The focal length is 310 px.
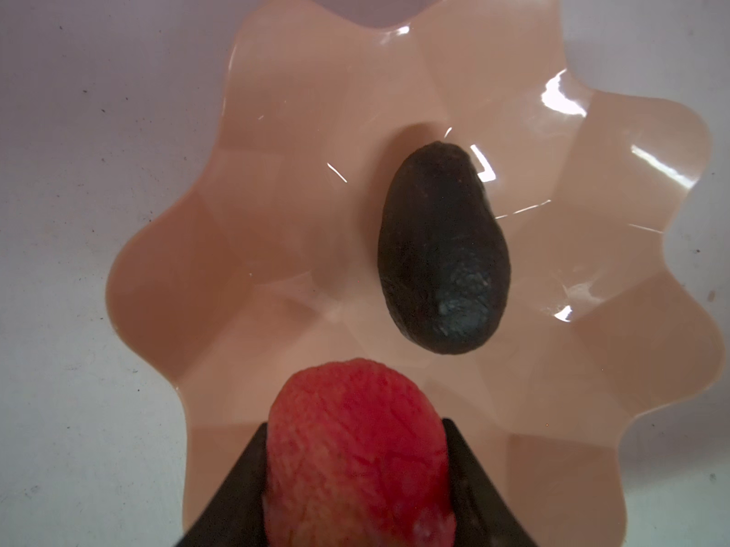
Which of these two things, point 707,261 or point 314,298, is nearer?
point 314,298

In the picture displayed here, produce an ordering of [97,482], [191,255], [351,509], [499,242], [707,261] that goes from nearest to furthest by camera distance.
1. [351,509]
2. [191,255]
3. [499,242]
4. [97,482]
5. [707,261]

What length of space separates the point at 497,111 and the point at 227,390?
0.176 m

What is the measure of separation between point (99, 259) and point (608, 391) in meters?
0.274

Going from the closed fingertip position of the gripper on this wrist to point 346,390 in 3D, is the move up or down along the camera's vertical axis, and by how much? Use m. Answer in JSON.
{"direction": "up", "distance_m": 0.022}

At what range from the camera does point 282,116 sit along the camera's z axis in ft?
0.399

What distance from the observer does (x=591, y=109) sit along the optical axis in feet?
0.475

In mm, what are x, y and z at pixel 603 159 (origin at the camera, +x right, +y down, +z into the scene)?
(113, -51, 152)

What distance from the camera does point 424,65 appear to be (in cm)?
13.5

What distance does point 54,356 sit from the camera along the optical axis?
0.153m

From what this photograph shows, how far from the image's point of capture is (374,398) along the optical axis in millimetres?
77

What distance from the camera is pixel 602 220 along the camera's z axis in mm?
162

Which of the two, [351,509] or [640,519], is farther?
[640,519]

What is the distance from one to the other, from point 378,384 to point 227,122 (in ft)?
0.331

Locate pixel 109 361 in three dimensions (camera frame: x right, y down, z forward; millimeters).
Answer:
(-140, 45, 159)

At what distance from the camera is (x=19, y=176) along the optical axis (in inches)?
5.57

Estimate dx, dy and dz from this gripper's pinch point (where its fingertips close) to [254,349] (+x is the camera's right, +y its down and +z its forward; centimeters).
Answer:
(-4.7, -1.5, 5.0)

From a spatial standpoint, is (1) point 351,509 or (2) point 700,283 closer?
(1) point 351,509

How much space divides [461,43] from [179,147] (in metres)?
0.144

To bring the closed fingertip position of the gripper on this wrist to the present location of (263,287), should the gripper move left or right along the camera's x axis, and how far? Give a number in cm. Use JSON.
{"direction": "left", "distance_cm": 4.4}

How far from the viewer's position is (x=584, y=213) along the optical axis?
166 mm

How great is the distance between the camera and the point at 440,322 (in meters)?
0.132

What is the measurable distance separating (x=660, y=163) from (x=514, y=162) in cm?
5.8

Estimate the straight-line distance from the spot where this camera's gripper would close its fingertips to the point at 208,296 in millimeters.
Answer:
77

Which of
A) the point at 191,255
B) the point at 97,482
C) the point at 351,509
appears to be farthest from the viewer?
the point at 97,482

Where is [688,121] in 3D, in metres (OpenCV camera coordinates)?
(0.133, -0.059, 0.133)

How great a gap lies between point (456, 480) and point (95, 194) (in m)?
0.196
